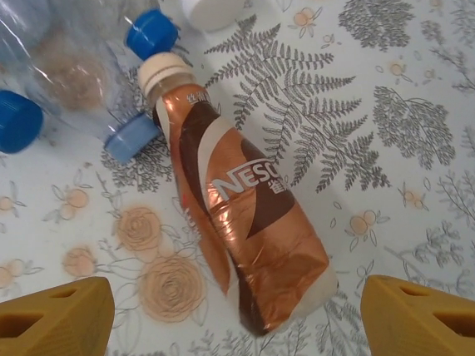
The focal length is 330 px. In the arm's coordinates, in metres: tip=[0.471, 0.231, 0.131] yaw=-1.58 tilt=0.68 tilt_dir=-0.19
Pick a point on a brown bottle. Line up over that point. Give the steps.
Brown bottle: pixel (261, 246)
Where the gripper would land: (218, 271)
Offset right in the image ≈ 0.019 m
Offset up in the image ≈ 0.012 m
Image right, in the arm's axes = (cos(yaw), sin(yaw)) = (cos(-1.58), sin(-1.58)) = (-0.009, -1.000)
Image up, in the arm's axes = (-sin(yaw), cos(yaw)) = (1.000, -0.009)
Move = offset right × image right + offset up × image up = 0.019 × (-0.009, -1.000) + 0.012 × (1.000, -0.009) = (0.012, -0.019) m
Target = tip + move = (0.471, 0.231) + (0.012, -0.019) = (0.483, 0.212) m
Length of the move = √(0.012² + (-0.019)²) = 0.022 m
Lined up before the move (within 0.02 m)? 0.022 ≥ 0.02, so no
